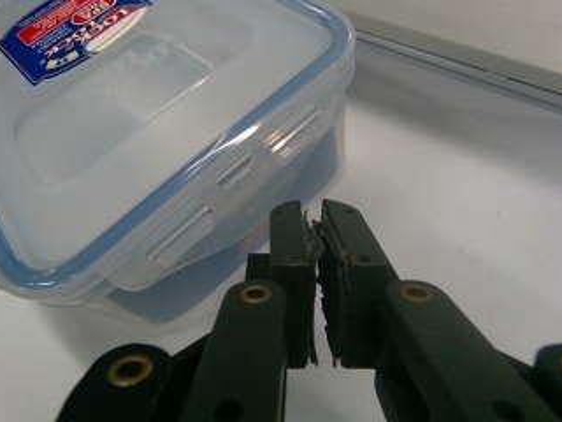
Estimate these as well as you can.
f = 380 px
What's the camera's distance to the spot at 483,190?
15.9 cm
I want to know how far the spot at 299,394 is from the camera.
13.2 cm
How far into the scene is the spot at 308,185, counting from the camera?
17.3 cm
What's the spatial distance between the spot at 299,394 and the spot at 297,375?
0.6 cm
For this image, determine the depth of the spot at 297,375.
13.5 cm
Is it the case that the spot at 158,341 is closer to the camera than the spot at 541,23?
Yes
How far into the scene is the spot at 320,384, counting from the camera?
13.3 cm
